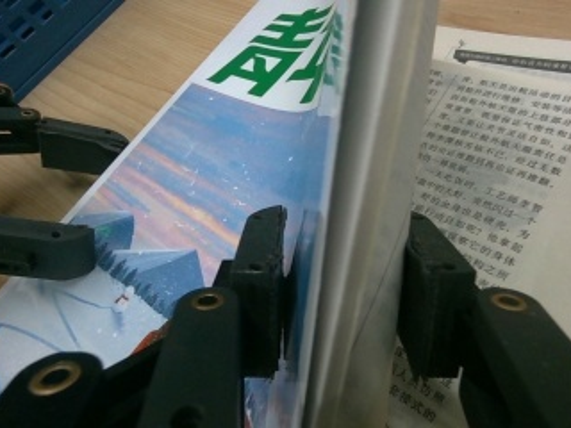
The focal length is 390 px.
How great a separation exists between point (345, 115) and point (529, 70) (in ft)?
0.397

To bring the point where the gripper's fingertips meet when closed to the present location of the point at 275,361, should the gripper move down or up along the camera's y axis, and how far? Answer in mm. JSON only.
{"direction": "down", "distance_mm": 23}

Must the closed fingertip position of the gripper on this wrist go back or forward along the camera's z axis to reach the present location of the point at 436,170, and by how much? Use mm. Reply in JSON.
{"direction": "forward", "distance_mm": 32}

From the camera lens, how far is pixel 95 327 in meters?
0.143

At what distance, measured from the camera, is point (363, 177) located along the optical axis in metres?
0.075

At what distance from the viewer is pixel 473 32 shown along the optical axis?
0.169 metres

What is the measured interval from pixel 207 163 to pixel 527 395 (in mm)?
138

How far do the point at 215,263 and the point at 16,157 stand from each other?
7.17 inches

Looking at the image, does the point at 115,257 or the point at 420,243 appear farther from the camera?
the point at 115,257

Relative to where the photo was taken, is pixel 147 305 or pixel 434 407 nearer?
pixel 434 407

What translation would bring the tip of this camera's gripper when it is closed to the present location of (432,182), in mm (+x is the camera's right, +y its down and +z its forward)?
(41, -18, 30)

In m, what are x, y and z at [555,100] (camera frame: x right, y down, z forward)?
(0.101, -0.043, 0.140)

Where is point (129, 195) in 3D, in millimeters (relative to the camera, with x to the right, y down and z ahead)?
(-67, -8, 169)

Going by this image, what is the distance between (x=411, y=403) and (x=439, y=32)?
0.160m

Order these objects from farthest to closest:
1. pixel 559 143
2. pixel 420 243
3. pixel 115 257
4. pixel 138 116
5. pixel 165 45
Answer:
pixel 165 45, pixel 138 116, pixel 115 257, pixel 559 143, pixel 420 243

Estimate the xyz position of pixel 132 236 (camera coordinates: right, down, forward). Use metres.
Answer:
(-0.061, 0.009, 0.158)

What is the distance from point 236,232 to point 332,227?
2.84 inches

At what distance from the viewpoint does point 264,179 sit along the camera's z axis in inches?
5.81

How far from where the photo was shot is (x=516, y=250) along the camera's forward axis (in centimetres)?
12.1

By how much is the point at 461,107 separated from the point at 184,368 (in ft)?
0.476

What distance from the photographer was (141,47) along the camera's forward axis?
0.258 meters

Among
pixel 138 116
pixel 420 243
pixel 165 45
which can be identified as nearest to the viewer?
pixel 420 243

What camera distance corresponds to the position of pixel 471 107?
5.96 inches

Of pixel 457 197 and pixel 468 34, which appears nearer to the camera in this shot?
pixel 457 197

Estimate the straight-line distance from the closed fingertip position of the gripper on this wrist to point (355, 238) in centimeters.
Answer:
3.8

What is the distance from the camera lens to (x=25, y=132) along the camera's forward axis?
18.4 centimetres

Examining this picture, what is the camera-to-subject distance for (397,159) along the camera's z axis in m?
0.079
